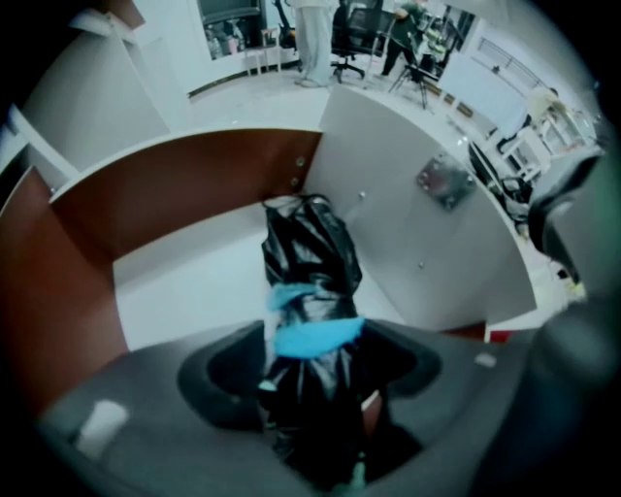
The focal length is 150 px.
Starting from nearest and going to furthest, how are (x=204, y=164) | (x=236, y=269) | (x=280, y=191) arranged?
(x=204, y=164) → (x=236, y=269) → (x=280, y=191)

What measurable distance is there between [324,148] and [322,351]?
0.637 ft

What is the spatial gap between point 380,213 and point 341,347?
0.126 metres

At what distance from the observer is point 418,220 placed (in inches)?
4.45

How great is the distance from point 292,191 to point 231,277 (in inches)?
5.62

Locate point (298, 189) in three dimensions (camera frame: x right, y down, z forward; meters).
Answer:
(-0.020, -0.088, 0.208)

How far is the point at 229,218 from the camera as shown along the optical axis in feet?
0.508

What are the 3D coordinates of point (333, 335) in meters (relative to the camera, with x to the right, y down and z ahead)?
(0.011, 0.045, 0.070)

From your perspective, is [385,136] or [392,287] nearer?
[385,136]

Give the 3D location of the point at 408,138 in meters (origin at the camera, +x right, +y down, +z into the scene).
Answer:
(0.077, -0.089, 0.088)

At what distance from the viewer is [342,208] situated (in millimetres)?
175

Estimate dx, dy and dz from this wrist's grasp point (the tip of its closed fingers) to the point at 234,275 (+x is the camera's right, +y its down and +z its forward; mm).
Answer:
(-83, -28, 20)

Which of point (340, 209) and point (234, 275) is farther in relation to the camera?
point (340, 209)

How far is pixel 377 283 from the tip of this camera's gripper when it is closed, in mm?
100

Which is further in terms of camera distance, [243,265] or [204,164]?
[243,265]

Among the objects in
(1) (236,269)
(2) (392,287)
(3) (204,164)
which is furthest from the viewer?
(2) (392,287)

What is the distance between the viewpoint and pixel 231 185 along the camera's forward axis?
134 mm

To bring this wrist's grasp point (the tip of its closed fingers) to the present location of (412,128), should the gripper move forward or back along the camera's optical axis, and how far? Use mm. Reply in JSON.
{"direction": "back", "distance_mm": 29}

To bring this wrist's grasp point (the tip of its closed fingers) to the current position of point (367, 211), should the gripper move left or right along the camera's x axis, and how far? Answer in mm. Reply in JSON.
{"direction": "right", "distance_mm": 52}

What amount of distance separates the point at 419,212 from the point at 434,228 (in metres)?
0.019

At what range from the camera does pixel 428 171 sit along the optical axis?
90 mm

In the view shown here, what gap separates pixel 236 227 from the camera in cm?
15.3

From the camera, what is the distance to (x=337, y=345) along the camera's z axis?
6.9 centimetres

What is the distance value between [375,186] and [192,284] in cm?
19.9

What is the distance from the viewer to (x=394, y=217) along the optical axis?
13.0 cm

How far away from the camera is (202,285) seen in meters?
0.115

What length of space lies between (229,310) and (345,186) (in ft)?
0.571
